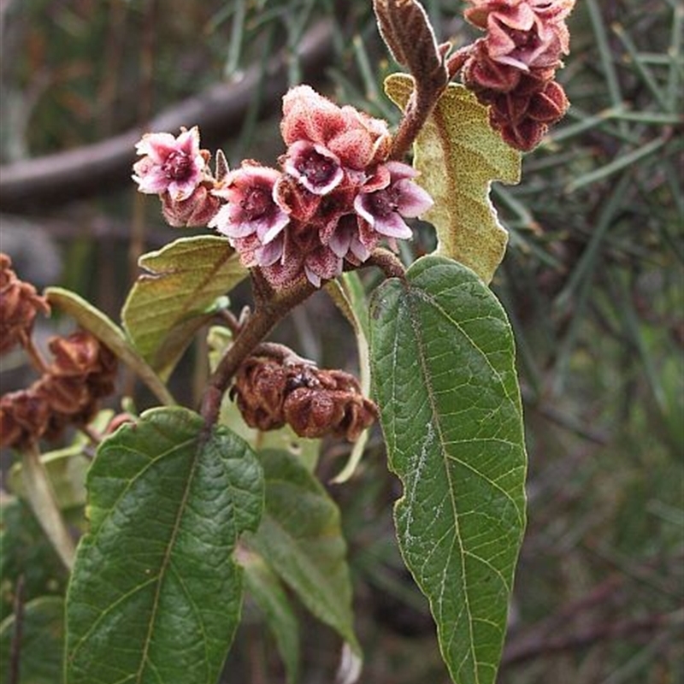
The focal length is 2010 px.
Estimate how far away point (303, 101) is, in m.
0.325
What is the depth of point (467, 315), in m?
0.339
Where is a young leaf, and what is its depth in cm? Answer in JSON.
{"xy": [360, 324], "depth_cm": 37.0}
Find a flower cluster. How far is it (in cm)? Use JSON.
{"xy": [295, 196], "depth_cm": 31.9}
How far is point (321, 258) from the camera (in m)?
0.327
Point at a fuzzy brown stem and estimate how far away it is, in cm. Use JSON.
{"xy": [250, 339], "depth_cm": 36.0}
